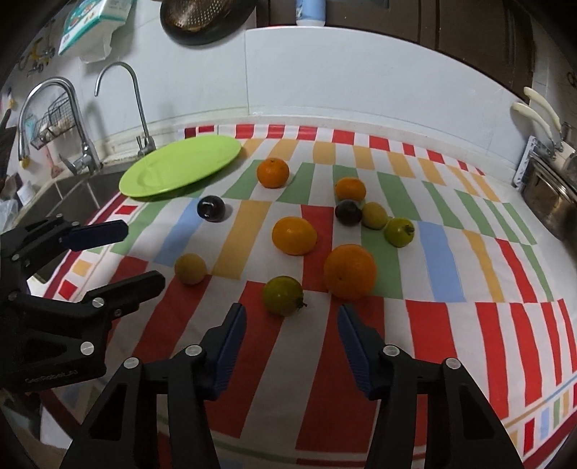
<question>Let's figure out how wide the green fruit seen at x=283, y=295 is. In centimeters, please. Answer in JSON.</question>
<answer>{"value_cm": 2.8}</answer>
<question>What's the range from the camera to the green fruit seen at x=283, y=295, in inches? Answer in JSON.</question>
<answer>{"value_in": 5.6}</answer>
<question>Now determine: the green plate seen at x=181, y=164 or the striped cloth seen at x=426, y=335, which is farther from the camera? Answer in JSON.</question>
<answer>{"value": "green plate"}</answer>
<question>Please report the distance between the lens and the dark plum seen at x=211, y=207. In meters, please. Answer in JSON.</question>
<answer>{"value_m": 0.214}</answer>
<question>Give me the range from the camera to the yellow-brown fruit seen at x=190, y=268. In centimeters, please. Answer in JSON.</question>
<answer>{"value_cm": 16.2}</answer>
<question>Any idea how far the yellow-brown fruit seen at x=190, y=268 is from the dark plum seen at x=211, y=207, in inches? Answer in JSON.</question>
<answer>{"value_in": 3.0}</answer>
